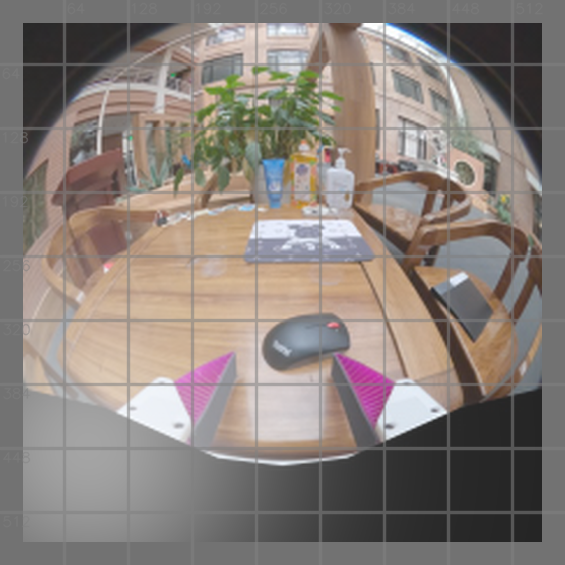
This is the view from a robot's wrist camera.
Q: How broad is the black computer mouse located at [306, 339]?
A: 54 mm
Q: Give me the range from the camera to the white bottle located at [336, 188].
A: 565 mm
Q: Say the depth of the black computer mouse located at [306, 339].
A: 202 mm
